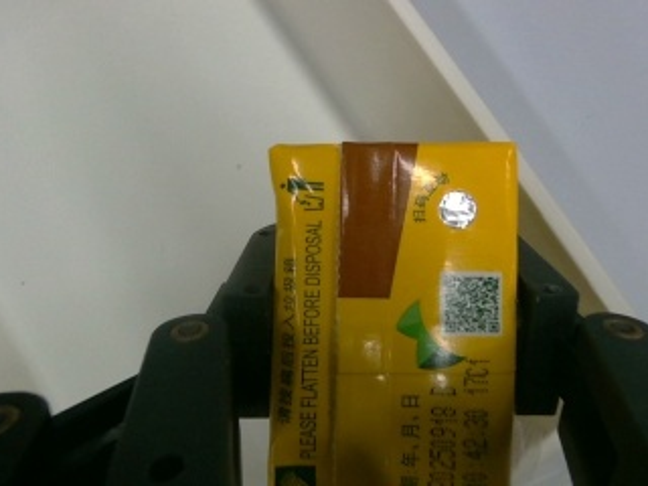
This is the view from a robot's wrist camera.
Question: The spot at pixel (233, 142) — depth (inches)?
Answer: 7.8 inches

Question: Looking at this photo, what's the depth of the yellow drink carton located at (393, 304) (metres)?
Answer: 0.074 metres

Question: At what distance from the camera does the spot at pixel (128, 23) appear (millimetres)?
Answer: 210 millimetres

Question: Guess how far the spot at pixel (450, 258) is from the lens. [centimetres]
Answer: 7.4 centimetres

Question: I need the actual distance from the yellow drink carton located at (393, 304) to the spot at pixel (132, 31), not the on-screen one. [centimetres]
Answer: 20.0 centimetres

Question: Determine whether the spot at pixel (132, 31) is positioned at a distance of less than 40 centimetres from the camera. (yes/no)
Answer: Yes

